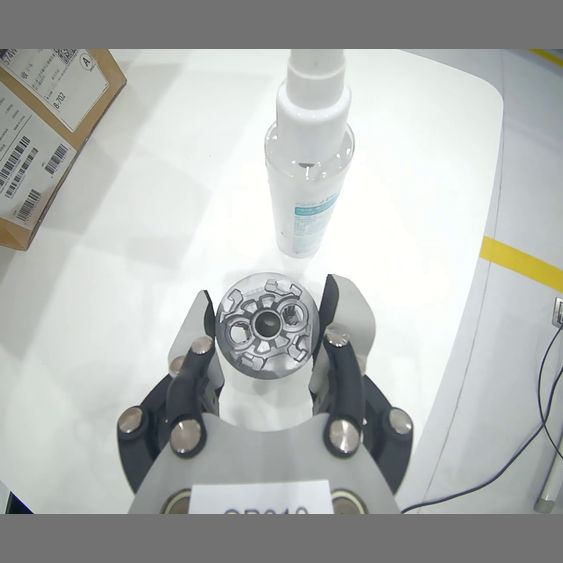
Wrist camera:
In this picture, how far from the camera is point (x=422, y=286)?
0.165 m
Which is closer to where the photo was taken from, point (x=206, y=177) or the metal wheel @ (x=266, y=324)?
the metal wheel @ (x=266, y=324)
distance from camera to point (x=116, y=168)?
0.211 m
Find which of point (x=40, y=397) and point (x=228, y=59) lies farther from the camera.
point (x=228, y=59)
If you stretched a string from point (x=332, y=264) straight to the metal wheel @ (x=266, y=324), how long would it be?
0.093 m
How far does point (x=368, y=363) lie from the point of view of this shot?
0.160 m
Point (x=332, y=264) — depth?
0.175 m
